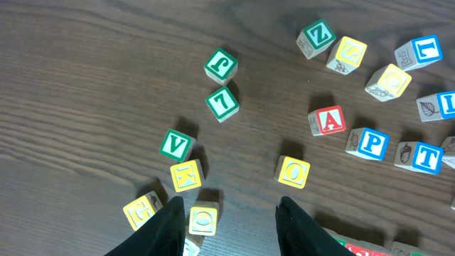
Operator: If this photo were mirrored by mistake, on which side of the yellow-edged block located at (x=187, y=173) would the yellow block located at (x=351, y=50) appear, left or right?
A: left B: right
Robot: A
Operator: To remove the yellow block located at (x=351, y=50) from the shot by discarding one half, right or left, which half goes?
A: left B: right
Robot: B
